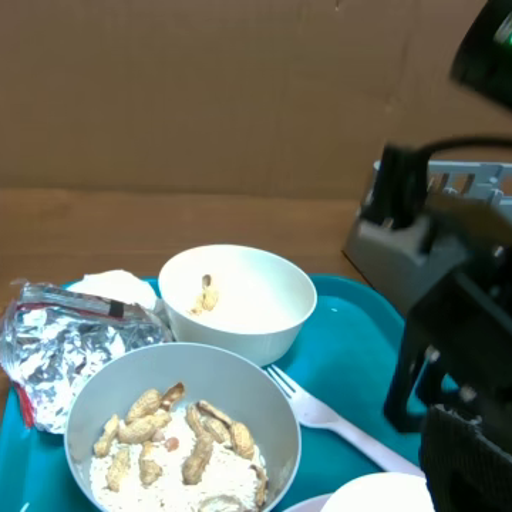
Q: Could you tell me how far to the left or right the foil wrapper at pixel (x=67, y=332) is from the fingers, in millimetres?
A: That's 85 mm left.
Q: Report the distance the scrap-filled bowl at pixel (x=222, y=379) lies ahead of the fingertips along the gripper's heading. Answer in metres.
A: 0.152 m or so.
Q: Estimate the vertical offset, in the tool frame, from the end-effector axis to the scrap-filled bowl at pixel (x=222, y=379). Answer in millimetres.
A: The gripper should go 120 mm down.
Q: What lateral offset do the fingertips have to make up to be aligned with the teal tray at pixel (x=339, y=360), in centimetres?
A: Around 10.6 cm right.
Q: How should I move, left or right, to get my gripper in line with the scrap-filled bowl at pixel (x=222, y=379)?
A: Easy: right.
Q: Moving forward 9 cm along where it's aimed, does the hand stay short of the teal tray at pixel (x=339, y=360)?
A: Yes
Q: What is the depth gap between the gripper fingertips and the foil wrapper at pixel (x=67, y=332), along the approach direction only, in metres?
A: 0.169 m from the fingertips.
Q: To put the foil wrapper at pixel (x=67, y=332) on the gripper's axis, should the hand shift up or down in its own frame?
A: Go down.
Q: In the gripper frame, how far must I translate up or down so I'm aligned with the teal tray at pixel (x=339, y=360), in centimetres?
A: The gripper should go 15.7 cm down.
